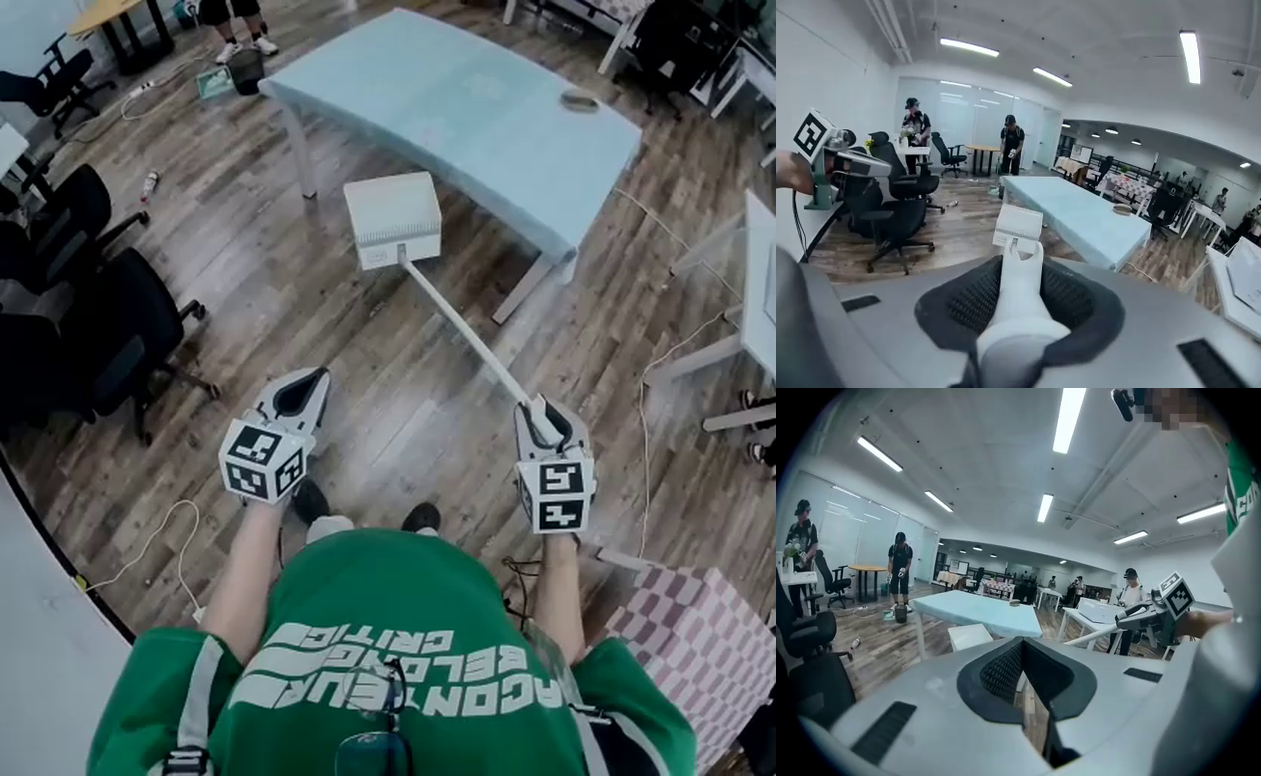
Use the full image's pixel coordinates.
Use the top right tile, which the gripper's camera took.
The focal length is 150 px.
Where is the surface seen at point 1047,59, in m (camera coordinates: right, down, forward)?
(0.801, -3.800, 3.135)

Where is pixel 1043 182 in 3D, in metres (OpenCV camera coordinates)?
(0.266, -0.127, 1.521)

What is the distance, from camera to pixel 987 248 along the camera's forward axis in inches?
59.39

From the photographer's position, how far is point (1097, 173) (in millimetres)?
3337

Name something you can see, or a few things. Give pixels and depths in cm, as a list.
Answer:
- pan (1122, 210): 104.9 cm

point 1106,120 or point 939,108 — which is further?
point 1106,120

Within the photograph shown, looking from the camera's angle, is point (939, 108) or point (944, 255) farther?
point (939, 108)

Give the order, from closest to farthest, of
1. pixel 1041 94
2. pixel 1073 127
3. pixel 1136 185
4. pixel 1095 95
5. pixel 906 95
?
pixel 1136 185
pixel 906 95
pixel 1095 95
pixel 1041 94
pixel 1073 127

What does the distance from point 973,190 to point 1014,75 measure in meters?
3.545

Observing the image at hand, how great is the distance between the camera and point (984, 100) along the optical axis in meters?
3.547

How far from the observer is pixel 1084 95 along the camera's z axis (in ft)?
12.940

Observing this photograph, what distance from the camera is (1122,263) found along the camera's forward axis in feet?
2.091

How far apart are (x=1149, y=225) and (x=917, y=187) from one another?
2.303m

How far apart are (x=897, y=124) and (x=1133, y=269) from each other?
537.0cm

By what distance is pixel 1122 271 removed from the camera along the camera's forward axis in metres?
1.379

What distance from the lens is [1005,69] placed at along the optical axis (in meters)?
3.343

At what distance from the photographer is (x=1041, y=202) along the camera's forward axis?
1.045 meters

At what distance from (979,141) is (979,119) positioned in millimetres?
635
